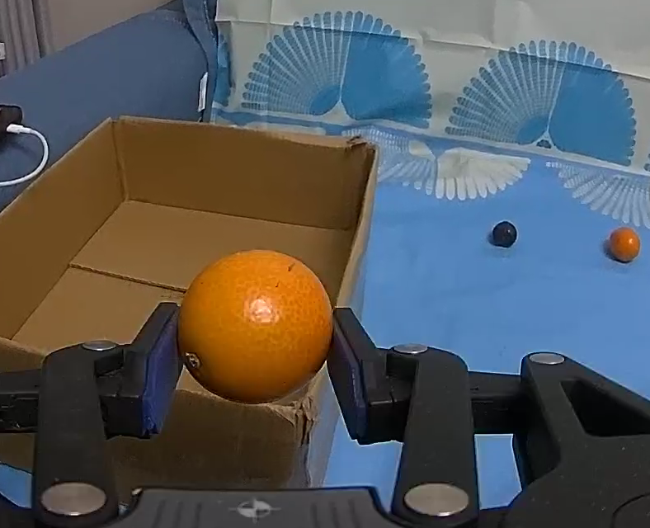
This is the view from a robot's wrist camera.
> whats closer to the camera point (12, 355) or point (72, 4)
point (12, 355)
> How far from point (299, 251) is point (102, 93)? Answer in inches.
11.4
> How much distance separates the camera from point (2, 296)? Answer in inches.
18.1
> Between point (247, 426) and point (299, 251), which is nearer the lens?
point (247, 426)
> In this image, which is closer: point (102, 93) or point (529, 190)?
point (102, 93)
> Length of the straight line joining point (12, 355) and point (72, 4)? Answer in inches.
40.6
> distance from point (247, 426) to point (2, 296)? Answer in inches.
10.4
